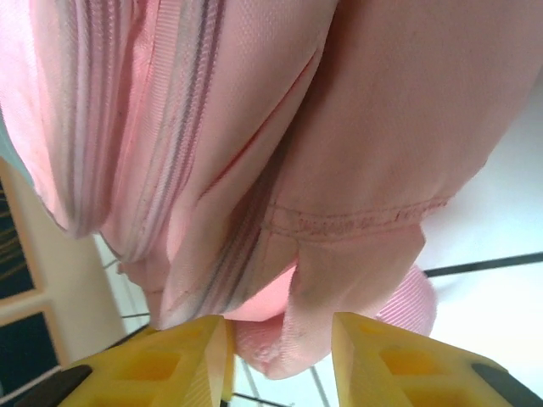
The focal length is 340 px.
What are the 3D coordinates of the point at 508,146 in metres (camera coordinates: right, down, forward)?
(0.093, -0.024, 0.131)

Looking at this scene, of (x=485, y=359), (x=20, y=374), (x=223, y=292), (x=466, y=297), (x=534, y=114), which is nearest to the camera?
(x=485, y=359)

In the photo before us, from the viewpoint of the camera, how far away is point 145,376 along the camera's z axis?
7.2 centimetres

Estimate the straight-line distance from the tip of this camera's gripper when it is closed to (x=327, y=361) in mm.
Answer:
168

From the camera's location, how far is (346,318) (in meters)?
0.083

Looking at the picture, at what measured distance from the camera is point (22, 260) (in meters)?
0.621

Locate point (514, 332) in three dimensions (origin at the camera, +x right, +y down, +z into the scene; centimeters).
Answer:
(10.6, 5.5, 14.5)

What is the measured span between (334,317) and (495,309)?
0.105m

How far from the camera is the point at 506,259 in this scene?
140mm

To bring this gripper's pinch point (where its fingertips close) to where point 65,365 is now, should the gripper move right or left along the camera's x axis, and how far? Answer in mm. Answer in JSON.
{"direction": "left", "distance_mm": 381}

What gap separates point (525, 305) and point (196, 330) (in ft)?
0.457

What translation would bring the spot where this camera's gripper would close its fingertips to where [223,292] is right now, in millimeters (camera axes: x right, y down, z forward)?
(-16, -10, 2)

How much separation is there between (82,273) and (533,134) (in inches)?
28.97

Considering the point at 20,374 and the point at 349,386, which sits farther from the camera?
the point at 20,374

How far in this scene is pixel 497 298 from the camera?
0.147 metres

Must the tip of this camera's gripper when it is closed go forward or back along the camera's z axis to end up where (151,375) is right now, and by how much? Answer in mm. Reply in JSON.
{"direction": "back", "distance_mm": 21}

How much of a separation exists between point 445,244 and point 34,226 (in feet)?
2.388

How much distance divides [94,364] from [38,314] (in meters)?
0.695

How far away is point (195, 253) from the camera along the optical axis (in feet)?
0.288

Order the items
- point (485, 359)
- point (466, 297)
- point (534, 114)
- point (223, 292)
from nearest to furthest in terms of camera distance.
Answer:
point (485, 359) → point (223, 292) → point (534, 114) → point (466, 297)

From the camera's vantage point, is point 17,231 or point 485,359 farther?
point 17,231

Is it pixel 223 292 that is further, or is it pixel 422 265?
pixel 422 265

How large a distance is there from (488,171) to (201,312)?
12.6cm

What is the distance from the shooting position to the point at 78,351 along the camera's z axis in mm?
627

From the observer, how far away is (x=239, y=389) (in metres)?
0.348

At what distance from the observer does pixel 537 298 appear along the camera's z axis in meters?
0.136

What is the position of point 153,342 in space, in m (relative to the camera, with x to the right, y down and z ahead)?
(-0.026, 0.030, 0.073)
